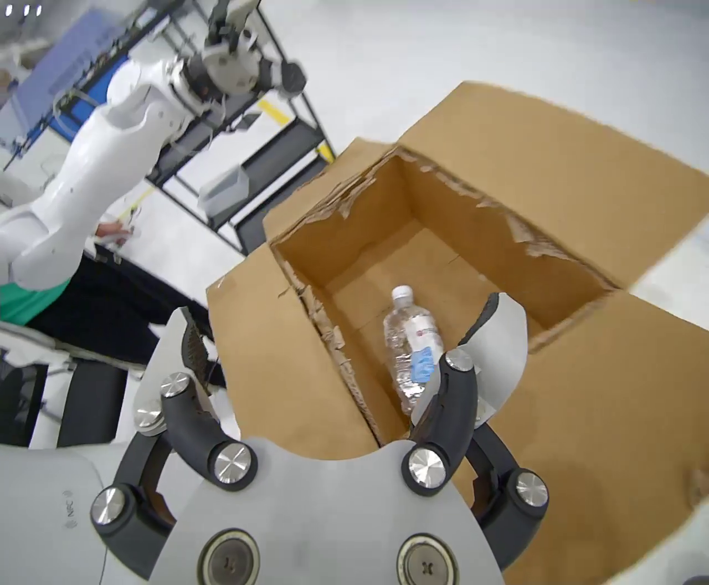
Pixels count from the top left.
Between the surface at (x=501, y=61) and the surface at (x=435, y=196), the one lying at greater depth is the surface at (x=501, y=61).
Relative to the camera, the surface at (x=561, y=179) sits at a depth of 235 mm.
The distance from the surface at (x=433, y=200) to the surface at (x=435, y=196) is 10 mm.
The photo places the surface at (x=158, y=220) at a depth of 2492 mm.
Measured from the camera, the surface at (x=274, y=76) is 384 mm away.
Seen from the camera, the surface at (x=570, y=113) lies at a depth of 244 mm.
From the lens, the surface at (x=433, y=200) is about 378 mm away.
